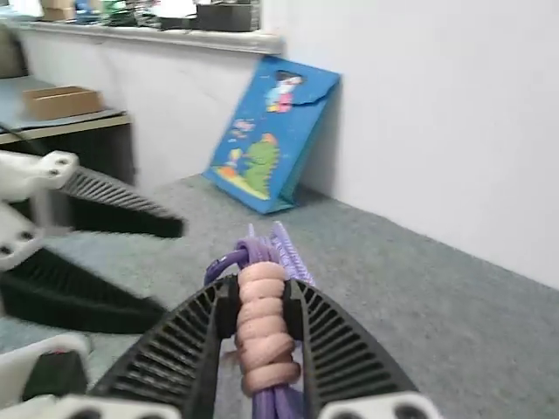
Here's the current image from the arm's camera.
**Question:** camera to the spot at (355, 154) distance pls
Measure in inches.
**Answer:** I'd estimate 26.4 inches.

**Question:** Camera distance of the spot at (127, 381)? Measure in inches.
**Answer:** The spot at (127, 381) sits about 3.1 inches away.

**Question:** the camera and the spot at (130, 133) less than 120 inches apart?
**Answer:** Yes

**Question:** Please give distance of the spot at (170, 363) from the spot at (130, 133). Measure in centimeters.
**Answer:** Approximately 139.8 centimeters.

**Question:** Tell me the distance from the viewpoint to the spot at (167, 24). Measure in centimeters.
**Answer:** Somewhere near 96.7 centimeters.

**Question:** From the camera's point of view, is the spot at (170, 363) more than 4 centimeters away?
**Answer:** Yes

